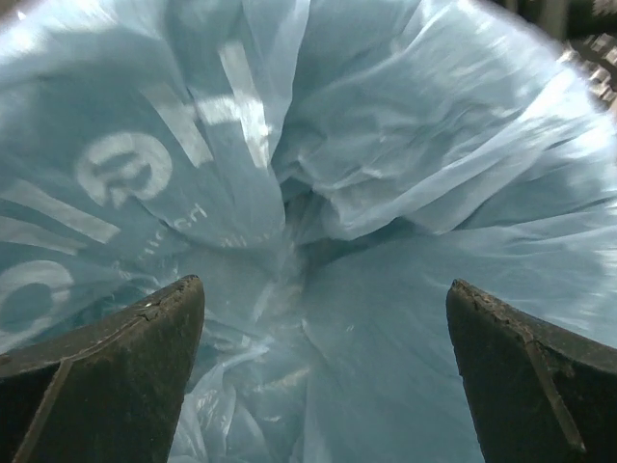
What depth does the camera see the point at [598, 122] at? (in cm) About 13.3 cm.
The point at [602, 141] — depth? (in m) 0.134 m from the camera.
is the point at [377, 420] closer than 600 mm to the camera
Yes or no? yes
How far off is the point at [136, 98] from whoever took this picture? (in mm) The point at [136, 98] sits about 142 mm away.
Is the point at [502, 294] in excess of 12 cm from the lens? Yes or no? yes
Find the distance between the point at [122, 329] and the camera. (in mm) Roughly 96 mm.
